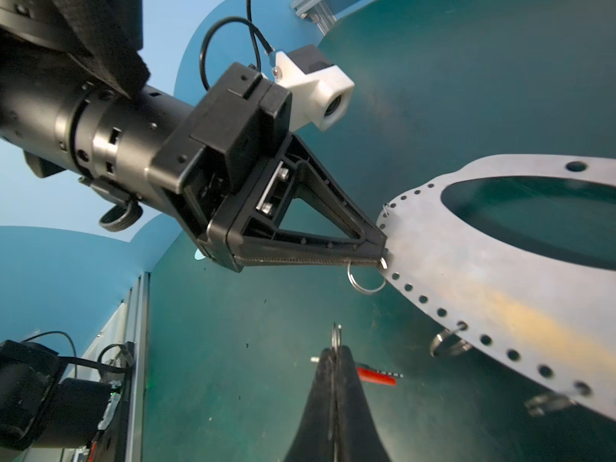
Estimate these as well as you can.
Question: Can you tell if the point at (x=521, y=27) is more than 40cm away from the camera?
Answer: no

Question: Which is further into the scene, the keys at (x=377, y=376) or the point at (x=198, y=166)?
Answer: keys at (x=377, y=376)

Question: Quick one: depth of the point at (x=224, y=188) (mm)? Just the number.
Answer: 125

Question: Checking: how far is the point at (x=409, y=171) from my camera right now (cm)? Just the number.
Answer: 21.7

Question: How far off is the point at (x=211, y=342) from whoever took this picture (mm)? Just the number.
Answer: 309

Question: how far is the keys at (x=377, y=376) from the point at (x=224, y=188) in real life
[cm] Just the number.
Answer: 13.3

